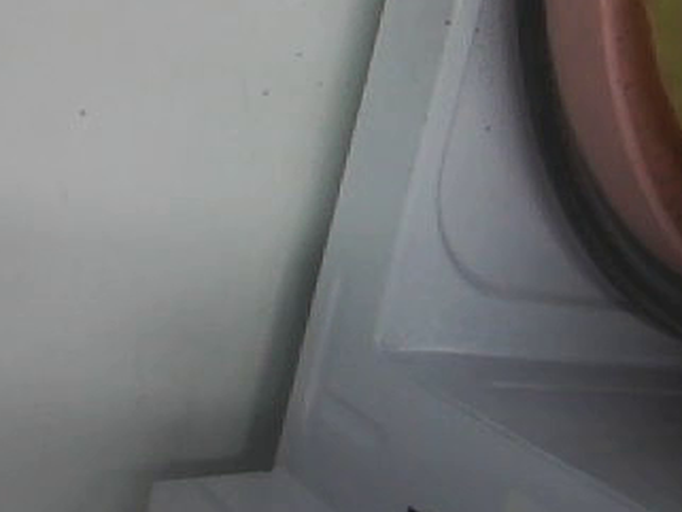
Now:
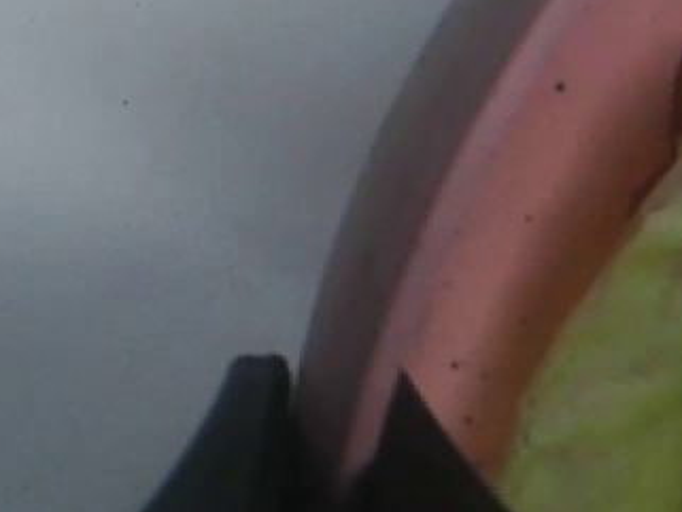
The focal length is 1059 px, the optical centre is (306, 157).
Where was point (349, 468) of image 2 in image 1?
on the gripper
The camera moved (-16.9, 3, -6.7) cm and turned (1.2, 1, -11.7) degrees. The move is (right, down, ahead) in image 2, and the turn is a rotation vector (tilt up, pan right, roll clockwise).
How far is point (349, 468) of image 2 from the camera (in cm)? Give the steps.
Same point in image 1: it moves with the camera, so can't triangulate
Depth ~ 9.4 cm
